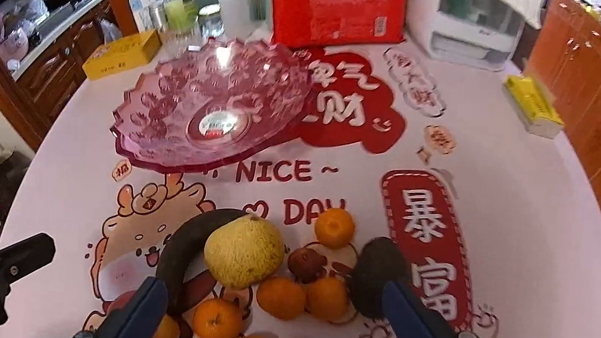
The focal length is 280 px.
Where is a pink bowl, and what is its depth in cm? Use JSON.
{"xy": [209, 108], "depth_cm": 40.9}
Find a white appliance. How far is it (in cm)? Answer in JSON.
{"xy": [476, 16], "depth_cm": 35.0}
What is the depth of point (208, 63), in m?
0.408
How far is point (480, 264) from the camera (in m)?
0.254
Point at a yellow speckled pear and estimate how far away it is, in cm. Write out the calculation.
Location: (242, 252)
Edge pixels: (208, 269), (280, 234)
Size in the image = sqrt((280 - 208)^2 + (269 - 234)^2) = 80 px
True size ≈ 6.9 cm
Distance = focal length * true size / size in the image = 280 * 6.9 / 80 = 24.1 cm
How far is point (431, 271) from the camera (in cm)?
25.9
